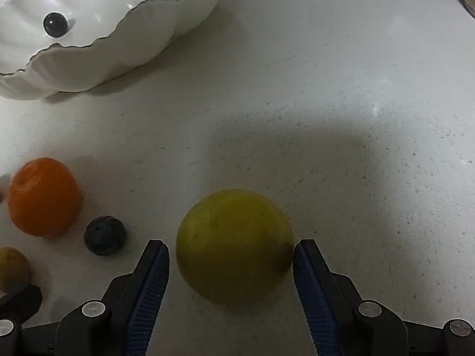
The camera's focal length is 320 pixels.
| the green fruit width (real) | 4.5 cm |
